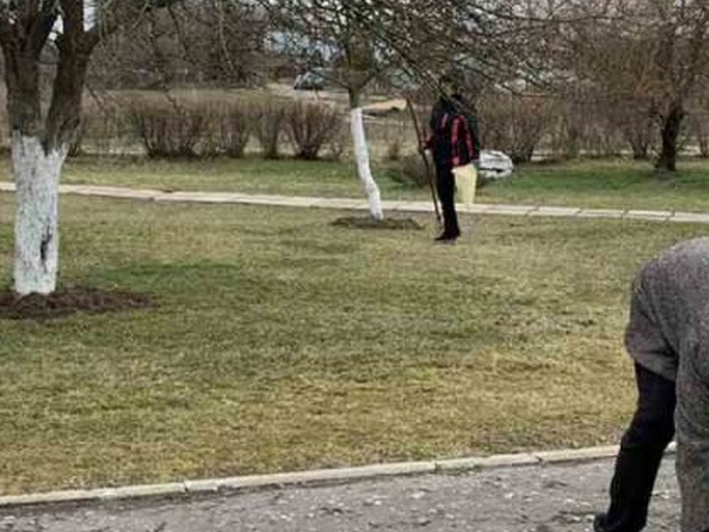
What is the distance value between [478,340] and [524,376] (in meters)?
1.01

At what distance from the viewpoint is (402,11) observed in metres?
7.59

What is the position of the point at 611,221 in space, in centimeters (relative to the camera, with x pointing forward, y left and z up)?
(1592, -292, 50)

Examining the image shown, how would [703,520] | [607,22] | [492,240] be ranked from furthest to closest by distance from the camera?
[607,22] > [492,240] > [703,520]

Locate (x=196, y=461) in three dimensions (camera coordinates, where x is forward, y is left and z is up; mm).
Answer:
(5456, 617, -764)

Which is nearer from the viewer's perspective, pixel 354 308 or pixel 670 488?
pixel 670 488

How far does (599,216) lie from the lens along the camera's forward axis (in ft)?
54.8

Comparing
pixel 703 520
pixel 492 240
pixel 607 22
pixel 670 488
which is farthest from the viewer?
pixel 607 22

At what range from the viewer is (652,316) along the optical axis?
376 cm

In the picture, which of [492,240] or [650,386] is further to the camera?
[492,240]

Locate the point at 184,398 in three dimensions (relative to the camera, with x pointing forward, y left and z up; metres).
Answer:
(6.57, 0.80, -0.62)

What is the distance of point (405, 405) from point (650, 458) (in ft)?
8.67

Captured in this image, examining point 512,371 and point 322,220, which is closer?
point 512,371

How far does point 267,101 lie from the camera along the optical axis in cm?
2629

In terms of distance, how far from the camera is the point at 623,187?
21.3 meters

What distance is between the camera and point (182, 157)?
27.0 m

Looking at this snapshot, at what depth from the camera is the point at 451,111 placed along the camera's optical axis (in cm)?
1252

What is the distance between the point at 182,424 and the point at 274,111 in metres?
21.1

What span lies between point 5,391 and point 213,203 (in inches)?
461

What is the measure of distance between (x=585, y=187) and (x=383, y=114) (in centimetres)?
479

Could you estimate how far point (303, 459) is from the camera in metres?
5.50

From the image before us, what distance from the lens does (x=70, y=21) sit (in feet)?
27.3

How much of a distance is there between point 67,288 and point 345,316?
2.10 metres
